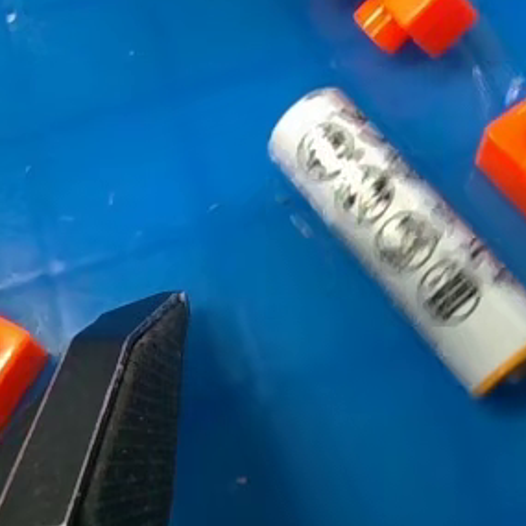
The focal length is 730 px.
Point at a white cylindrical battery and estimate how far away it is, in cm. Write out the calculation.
Pixel: (436, 268)
Edges: (295, 104), (519, 364)
Span in the image = √((519 − 295)² + (364 − 104)²) = 343 px
Actual span ≈ 4.7 cm
Depth = focal length × actual span / span in the image = 730 × 4.7 / 343 = 10.0 cm
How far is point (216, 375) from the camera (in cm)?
10.5
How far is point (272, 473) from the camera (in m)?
0.099
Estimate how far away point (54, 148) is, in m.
0.121
